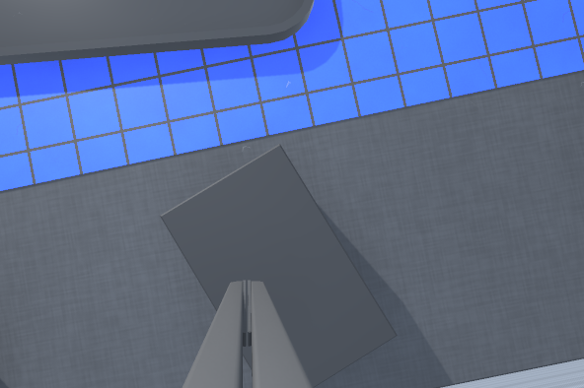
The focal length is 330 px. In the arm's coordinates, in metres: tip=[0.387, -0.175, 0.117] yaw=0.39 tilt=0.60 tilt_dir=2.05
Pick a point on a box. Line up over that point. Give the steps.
Box: pixel (283, 254)
Where the gripper would land if lowered straight down: (249, 275)
Error right in the image ~ 0.016 m
Error up in the image ~ 0.011 m
Image right, in the arm's axes = (cos(yaw), sin(yaw)) = (cos(0.39), sin(0.39)) = (0.925, 0.380)
Image up, in the arm's axes = (-sin(yaw), cos(yaw)) = (-0.380, 0.925)
Move = error right * image right + error up * image up = 0.016 * (0.925, 0.380) + 0.011 * (-0.380, 0.925) = (0.011, 0.016) m
Target = tip + move = (0.387, -0.175) + (0.011, 0.016) = (0.398, -0.159) m
Length of the move = sqrt(0.011**2 + 0.016**2) = 0.019 m
Lined up to begin with (within 0.02 m)? 0.019 < 0.02, so yes
